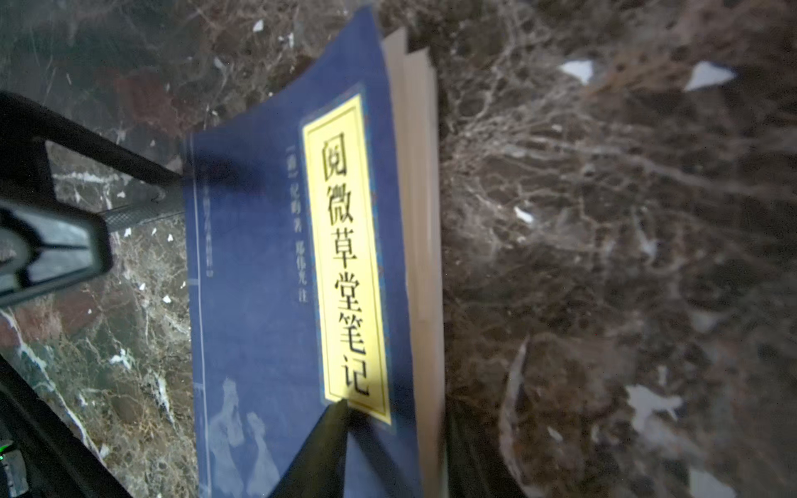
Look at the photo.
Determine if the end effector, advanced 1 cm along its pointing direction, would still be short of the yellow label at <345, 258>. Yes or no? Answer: Yes.
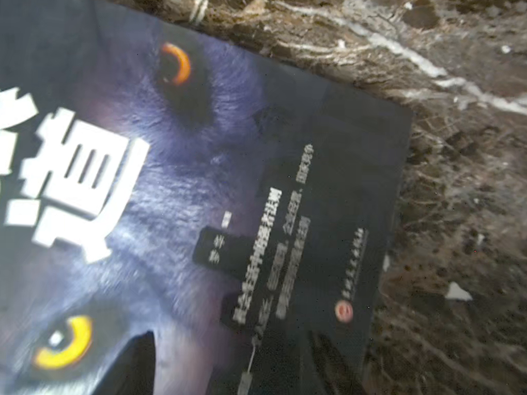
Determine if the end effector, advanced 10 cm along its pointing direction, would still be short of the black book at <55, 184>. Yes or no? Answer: No.
